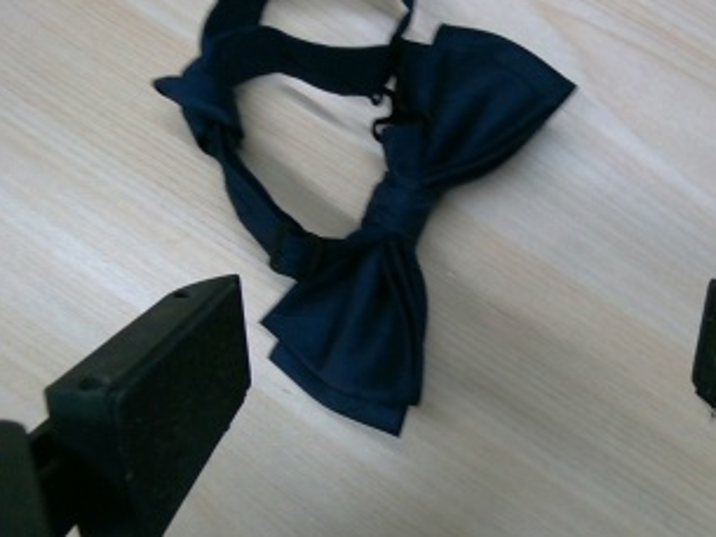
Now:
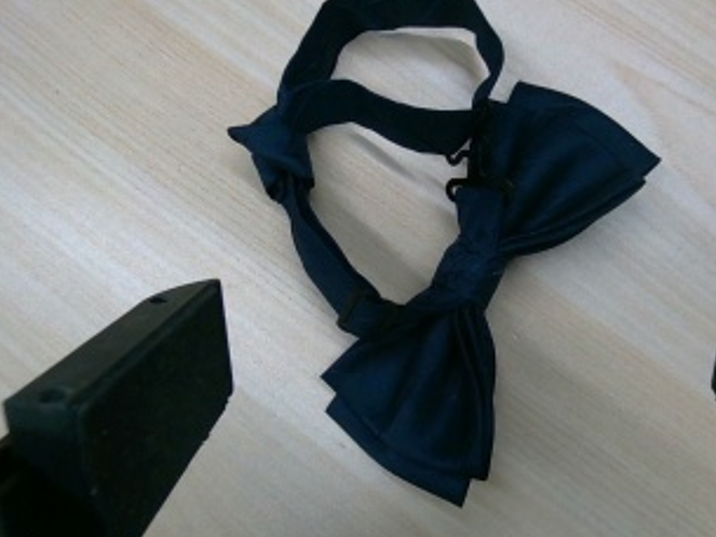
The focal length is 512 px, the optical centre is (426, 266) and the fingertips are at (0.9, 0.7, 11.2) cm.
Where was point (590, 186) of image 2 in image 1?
[509, 115]
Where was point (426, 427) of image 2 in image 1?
[359, 360]
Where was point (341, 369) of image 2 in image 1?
[280, 313]
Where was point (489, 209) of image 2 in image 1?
[411, 143]
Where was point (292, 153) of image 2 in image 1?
[216, 102]
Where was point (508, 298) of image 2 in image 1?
[440, 237]
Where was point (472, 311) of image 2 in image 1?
[399, 244]
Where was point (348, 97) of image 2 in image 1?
[270, 45]
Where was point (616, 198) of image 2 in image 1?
[533, 122]
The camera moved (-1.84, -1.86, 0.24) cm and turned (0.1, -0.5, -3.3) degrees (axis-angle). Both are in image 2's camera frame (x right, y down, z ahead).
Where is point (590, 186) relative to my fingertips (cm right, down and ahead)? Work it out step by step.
Same point in image 1: (509, 115)
Lens distortion: small
Without the rotation = (509, 115) rotated by (-0.1, 0.5, 3.3) degrees = (522, 121)
Disparity in x = 522 - 590 = -68 px
Pixels from centre = 522 - 426 = 96 px
Depth = (focal length × move right - pixels from centre × move ahead) / disparity = (512 × (-1.84) - 96 × 0.24) / (-68) = (-942.08 - 23.04) / (-68) = -965.12 / (-68) = 14.2 cm
Right of the camera = (x - centre x) × depth / focal length = (590 - 426) × 14.2 / 512 = 4.5 cm
Down from the camera = (y - centre y) × depth / focal length = (186 - 266) × 14.2 / 512 = -2.2 cm
Offset = (right, down, depth) - fingertips = (4.5, -2.2, 14.2) - (0.9, 0.7, 11.2) = (3.6, -2.9, 3.0) cm
Between the fingers? no
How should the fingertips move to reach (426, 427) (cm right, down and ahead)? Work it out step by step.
Same point in image 1: (359, 360)
Lens distortion: small
Without the rotation = (359, 360) rotated by (-0.1, 0.5, 3.3) degrees = (358, 357)
Disparity in y = 357 - 427 = -70 px
Pixels from centre = 357 - 266 = 91 px
Depth = (focal length × move down - pixels from centre × move ahead) / disparity = (512 × (-1.86) - 91 × 0.24) / (-70) = (-952.32 - 21.84) / (-70) = -974.16 / (-70) = 13.9 cm
Right of the camera = (x - centre x) × depth / focal length = (426 - 426) × 13.9 / 512 = 0.0 cm
Down from the camera = (y - centre y) × depth / focal length = (427 - 266) × 13.9 / 512 = 4.4 cm
Offset = (right, down, depth) - fingertips = (0.0, 4.4, 13.9) - (0.9, 0.7, 11.2) = (-0.9, 3.7, 2.7) cm
Between the fingers? no
